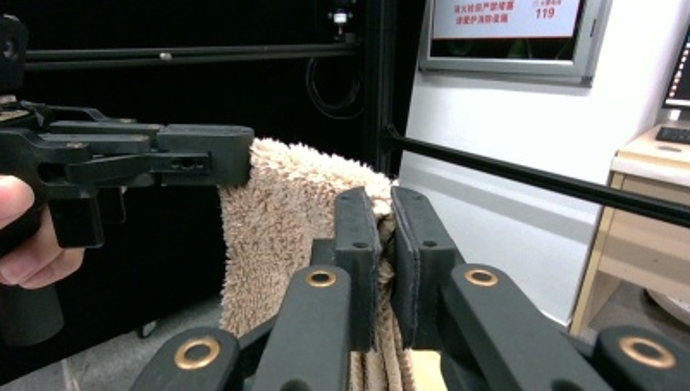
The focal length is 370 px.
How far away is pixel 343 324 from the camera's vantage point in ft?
0.193

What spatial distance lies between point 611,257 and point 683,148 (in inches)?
14.82

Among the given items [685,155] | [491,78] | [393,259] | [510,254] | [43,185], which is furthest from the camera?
[510,254]

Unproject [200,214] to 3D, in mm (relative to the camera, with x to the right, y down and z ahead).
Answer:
(-526, 69, 1357)

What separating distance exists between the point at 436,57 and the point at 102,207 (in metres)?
1.439

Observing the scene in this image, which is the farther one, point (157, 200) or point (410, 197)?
point (157, 200)

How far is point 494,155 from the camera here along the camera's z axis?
1.360 metres

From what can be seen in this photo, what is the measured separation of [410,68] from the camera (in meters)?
1.350

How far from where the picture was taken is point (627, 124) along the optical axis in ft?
3.618

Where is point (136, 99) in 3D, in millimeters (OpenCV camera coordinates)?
(-564, -261, 1005)

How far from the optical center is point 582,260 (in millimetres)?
1243

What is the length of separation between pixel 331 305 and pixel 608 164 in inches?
51.66

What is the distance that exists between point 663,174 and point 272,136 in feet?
3.859

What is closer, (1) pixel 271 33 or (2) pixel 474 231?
(1) pixel 271 33

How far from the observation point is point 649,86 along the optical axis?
1.148 metres

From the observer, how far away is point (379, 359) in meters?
0.091

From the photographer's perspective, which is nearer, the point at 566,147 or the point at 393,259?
the point at 393,259

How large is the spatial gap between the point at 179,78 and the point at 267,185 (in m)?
1.051

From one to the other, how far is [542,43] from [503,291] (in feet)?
4.334

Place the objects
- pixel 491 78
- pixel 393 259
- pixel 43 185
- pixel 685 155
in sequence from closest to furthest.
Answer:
pixel 393 259, pixel 43 185, pixel 685 155, pixel 491 78

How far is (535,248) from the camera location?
1351 millimetres

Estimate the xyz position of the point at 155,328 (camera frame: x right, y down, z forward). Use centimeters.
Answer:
(-75.1, 52.6, 147.0)

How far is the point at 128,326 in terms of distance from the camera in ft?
4.385
